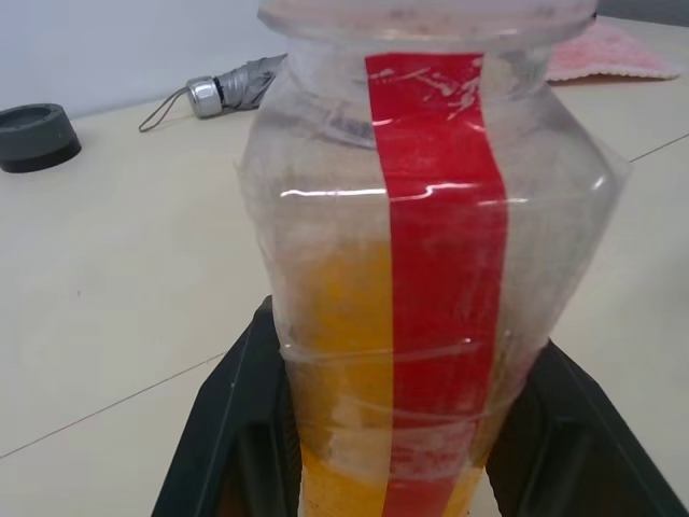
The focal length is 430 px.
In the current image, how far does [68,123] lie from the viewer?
369mm

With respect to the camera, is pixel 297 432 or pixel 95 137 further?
pixel 95 137

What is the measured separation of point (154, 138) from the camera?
386 millimetres

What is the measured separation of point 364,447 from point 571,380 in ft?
0.110

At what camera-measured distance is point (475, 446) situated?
6.5 cm

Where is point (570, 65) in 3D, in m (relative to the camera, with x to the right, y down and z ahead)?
(0.226, -0.198, 0.422)

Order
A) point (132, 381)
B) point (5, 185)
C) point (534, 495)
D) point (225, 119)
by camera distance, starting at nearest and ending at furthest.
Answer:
1. point (534, 495)
2. point (132, 381)
3. point (5, 185)
4. point (225, 119)

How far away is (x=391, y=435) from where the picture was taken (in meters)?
0.062

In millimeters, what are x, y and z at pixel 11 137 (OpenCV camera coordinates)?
(-268, -100, 336)

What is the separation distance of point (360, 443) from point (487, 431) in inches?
0.77

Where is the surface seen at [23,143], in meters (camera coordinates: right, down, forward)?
(-0.262, -0.096, 0.340)

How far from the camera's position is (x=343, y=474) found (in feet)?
0.222

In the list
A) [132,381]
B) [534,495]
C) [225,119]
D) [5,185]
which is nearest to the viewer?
[534,495]

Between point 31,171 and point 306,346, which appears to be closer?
point 306,346

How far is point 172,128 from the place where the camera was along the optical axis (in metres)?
0.401

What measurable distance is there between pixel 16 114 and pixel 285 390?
1.434 ft

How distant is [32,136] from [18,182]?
0.133 ft

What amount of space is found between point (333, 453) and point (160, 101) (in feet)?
1.583

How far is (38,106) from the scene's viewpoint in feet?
1.215

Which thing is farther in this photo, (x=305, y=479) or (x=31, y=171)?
(x=31, y=171)

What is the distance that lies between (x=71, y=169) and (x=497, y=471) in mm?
393

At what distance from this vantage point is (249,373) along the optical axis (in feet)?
0.210

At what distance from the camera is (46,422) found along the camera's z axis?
163 mm
